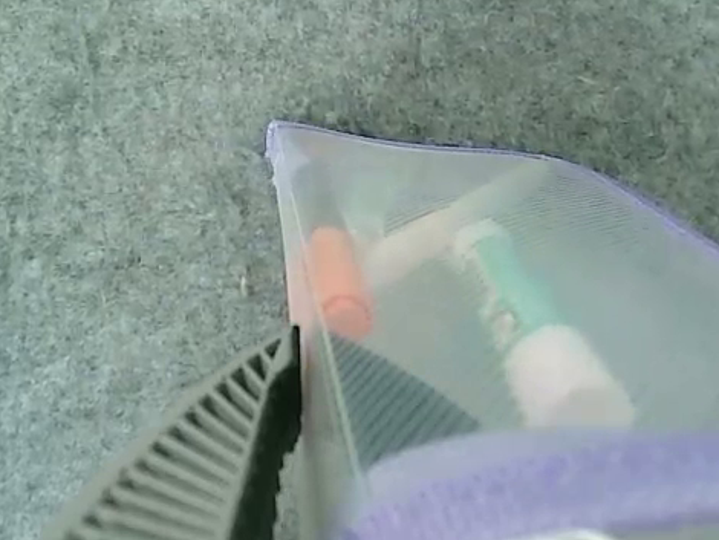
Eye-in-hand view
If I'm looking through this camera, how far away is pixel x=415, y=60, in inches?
about 10.6 inches
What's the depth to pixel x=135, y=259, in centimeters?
about 26.2 centimeters
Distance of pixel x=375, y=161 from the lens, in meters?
about 0.266 meters
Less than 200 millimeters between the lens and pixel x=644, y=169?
no
